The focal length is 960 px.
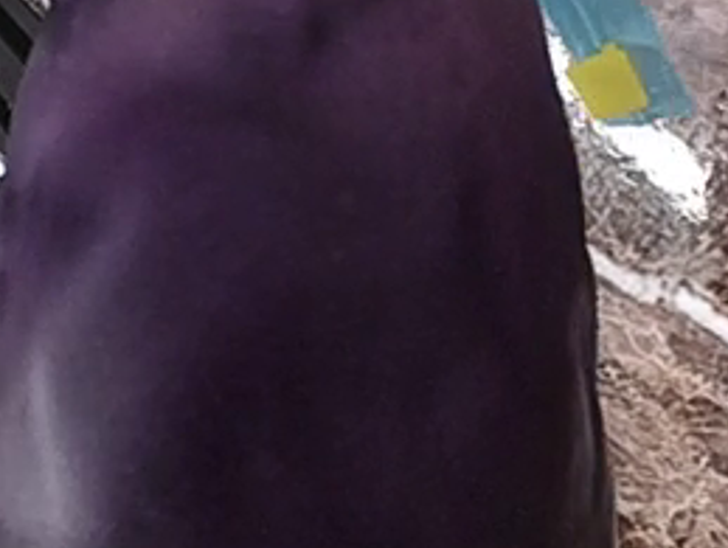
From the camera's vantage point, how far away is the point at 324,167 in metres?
0.061

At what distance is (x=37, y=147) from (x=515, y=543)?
4.3 cm

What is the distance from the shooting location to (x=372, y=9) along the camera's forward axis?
62mm

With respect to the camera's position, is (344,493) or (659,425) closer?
(344,493)

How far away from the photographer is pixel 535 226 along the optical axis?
0.069 metres

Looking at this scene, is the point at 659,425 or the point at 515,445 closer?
the point at 515,445

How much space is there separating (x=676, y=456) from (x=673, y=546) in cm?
2.3

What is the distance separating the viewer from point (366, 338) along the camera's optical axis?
0.201 ft

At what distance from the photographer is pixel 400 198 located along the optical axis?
0.062m

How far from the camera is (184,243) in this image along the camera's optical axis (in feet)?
0.195

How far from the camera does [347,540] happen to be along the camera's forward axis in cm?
6.0

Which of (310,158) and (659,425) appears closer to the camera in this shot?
(310,158)

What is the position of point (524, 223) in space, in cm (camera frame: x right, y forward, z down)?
(1.1, 6.8, -0.3)

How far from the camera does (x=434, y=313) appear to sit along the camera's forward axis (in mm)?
63

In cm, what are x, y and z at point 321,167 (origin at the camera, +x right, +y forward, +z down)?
(-0.3, 6.1, -0.7)

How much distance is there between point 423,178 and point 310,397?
0.052ft

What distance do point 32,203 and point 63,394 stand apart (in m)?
0.014

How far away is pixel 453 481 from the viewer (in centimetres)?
6.3

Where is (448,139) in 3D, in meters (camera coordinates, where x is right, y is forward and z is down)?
(0.006, 0.064, -0.009)

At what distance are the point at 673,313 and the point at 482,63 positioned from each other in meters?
0.141
